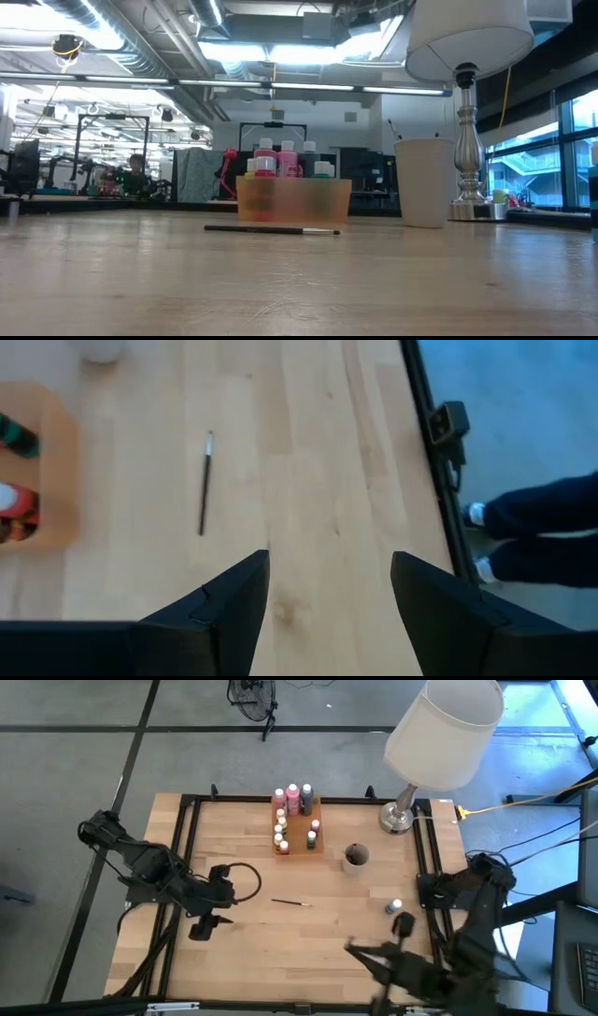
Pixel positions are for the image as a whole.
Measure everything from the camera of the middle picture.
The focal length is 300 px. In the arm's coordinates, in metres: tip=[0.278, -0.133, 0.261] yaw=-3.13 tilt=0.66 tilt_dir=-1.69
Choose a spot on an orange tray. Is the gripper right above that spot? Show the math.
Orange tray: at (59, 470)
Spot straight below the gripper: (289, 593)
Offset right in the image ≈ -0.263 m
Offset up in the image ≈ 0.131 m
Image right, in the arm's axes = (cos(yaw), sin(yaw)) = (cos(-3.13), sin(-3.13)) = (-1.000, -0.012)
Image up, in the arm's axes = (-sin(yaw), cos(yaw)) = (0.012, -1.000)
Move = offset right × image right + offset up × image up = -0.263 × (-1.000, -0.012) + 0.131 × (0.012, -1.000) = (0.265, -0.128) m
New position = tip + move = (0.278, -0.133) + (0.265, -0.128) = (0.543, -0.261) m
Distance to move = √(0.265² + (-0.128)²) = 0.294 m
Lined up (within 0.02 m)? 0.294 ≥ 0.02, so no
